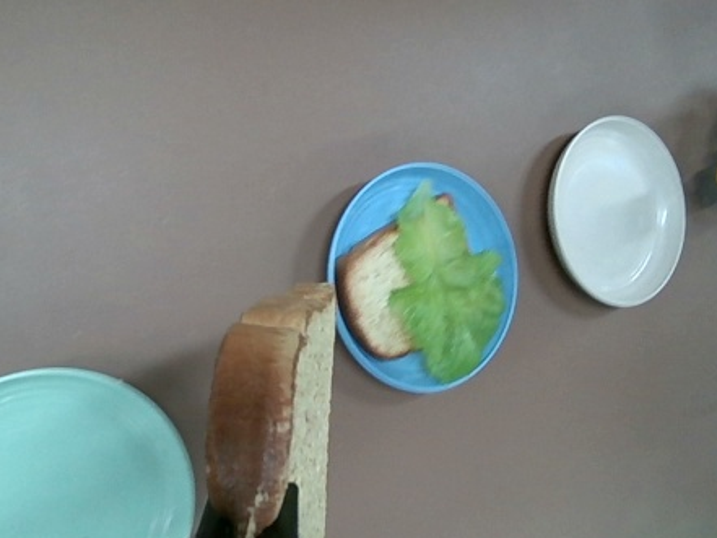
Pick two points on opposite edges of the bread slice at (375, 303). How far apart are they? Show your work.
Actual span ≈ 10.2 cm
Edges: (365, 239), (385, 357)
Span in the image = √((385 - 365)² + (357 - 239)²) = 120 px
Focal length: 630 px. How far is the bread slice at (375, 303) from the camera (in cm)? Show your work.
Depth = focal length · actual span / span in the image = 630 · 10.2 / 120 = 53.5 cm
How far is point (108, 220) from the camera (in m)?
0.459
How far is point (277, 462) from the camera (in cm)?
13.5
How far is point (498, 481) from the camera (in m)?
0.608
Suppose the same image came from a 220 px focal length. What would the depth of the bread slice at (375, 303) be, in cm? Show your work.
Depth = focal length · actual span / span in the image = 220 · 10.2 / 120 = 18.7 cm
